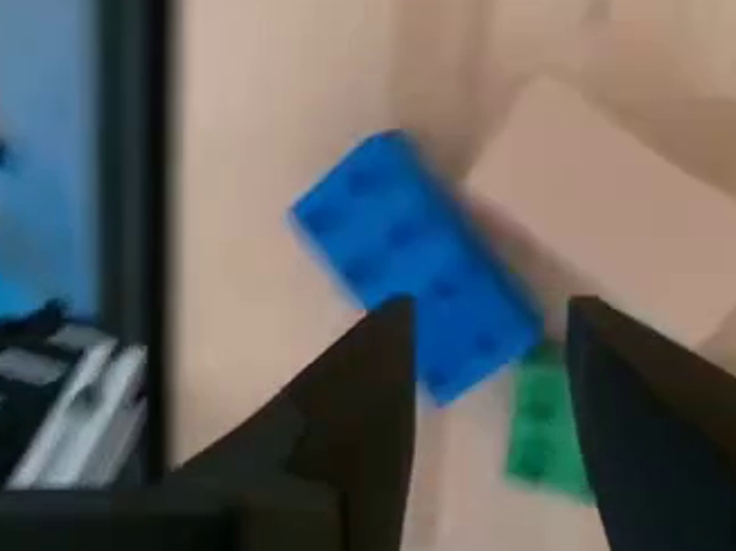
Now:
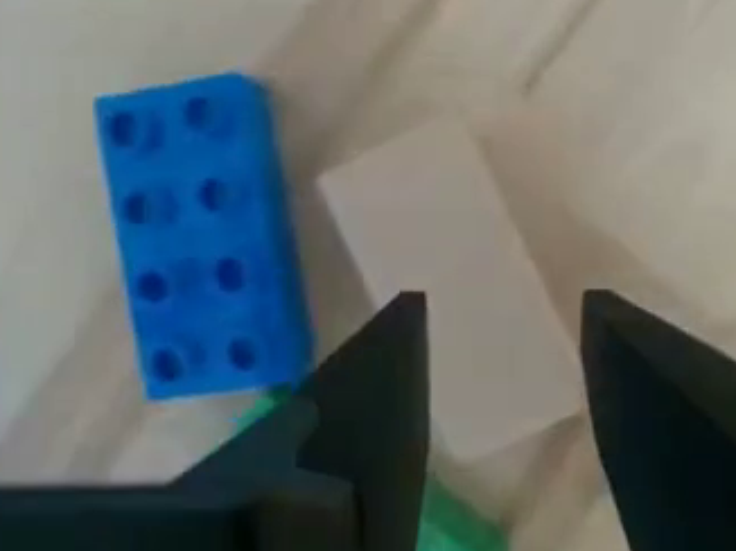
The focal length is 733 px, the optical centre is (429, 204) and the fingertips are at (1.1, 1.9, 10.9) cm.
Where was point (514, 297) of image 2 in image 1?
[670, 196]
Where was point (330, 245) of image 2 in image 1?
[513, 227]
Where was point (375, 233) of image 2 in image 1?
[535, 202]
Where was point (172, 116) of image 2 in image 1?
[343, 193]
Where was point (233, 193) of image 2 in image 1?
[415, 227]
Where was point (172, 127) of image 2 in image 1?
[347, 201]
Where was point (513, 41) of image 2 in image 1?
out of view
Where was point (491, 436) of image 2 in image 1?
[705, 315]
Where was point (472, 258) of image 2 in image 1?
[618, 182]
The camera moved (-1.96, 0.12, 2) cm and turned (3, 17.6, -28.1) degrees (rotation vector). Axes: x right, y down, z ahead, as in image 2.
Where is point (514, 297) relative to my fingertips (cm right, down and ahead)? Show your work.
Same point in image 1: (670, 196)
Lens distortion: small
Without the rotation = (670, 196) rotated by (-3, -17.6, 28.1) degrees = (413, 289)
Shift in x = 413 - 514 = -101 px
Pixels from centre = 413 - 429 = -16 px
Depth = (focal length * move right - pixels from centre * move ahead) / shift = (733 * (-1.96) - (-16) * 2) / (-101) = (-1436.68 - (-32)) / (-101) = -1404.68 / (-101) = 13.9 cm
Right of the camera = (x - centre x) * depth / focal length = (514 - 429) * 13.9 / 733 = 1.6 cm
Down from the camera = (y - centre y) * depth / focal length = (297 - 204) * 13.9 / 733 = 1.8 cm
Offset = (right, down, depth) - fingertips = (1.6, 1.8, 13.9) - (1.1, 1.9, 10.9) = (0.5, -0.1, 3.0) cm
Between the fingers? no
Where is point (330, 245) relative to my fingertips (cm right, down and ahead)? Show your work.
Same point in image 1: (513, 227)
Lens distortion: small
Without the rotation = (513, 227) rotated by (-3, -17.6, 28.1) degrees = (264, 247)
Shift in x = 264 - 330 = -66 px
Pixels from centre = 264 - 429 = -165 px
Depth = (focal length * move right - pixels from centre * move ahead) / shift = (733 * (-1.96) - (-165) * 2) / (-66) = (-1436.68 - (-330)) / (-66) = -1106.68 / (-66) = 16.8 cm
Right of the camera = (x - centre x) * depth / focal length = (330 - 429) * 16.8 / 733 = -2.3 cm
Down from the camera = (y - centre y) * depth / focal length = (245 - 204) * 16.8 / 733 = 0.9 cm
Offset = (right, down, depth) - fingertips = (-2.3, 0.9, 16.8) - (1.1, 1.9, 10.9) = (-3.4, -1.0, 5.9) cm
Between the fingers? no
